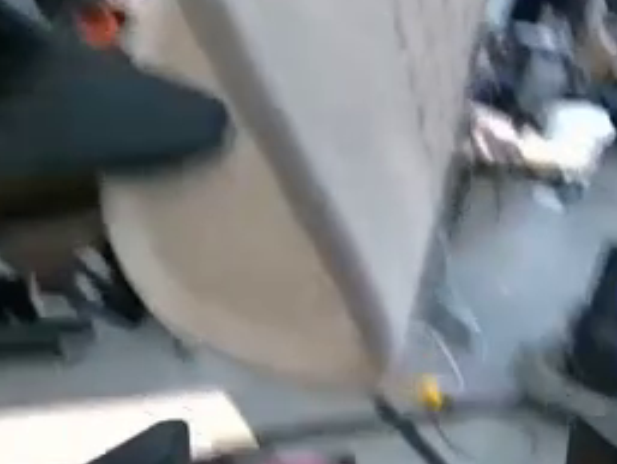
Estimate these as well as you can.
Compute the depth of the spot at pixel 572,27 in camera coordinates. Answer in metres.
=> About 5.337 metres
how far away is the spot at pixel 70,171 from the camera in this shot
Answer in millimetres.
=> About 155 millimetres
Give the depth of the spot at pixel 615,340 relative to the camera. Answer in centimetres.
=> About 253.4 centimetres
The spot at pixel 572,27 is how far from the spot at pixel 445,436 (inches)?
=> About 149.4 inches
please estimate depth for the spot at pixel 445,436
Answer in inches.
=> About 94.6 inches
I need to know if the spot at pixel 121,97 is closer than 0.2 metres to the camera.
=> Yes
